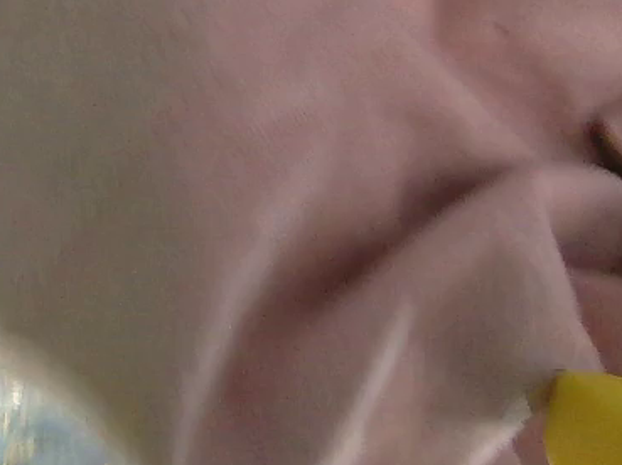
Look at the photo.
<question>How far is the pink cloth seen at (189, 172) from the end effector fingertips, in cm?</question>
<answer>It measures 3.6 cm.</answer>
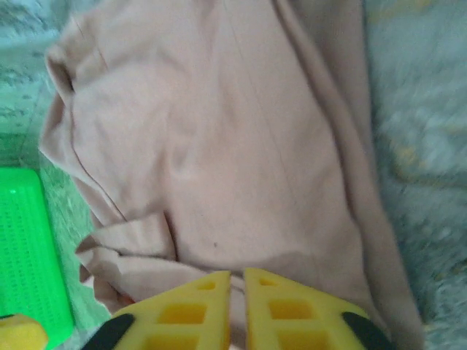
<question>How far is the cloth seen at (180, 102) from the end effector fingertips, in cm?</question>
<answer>It measures 9.3 cm.</answer>
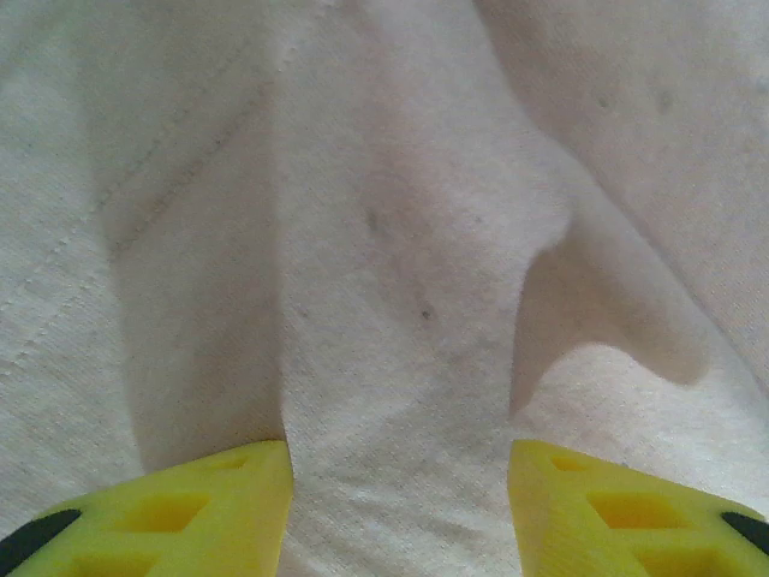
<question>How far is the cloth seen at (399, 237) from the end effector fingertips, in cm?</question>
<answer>It measures 4.5 cm.</answer>
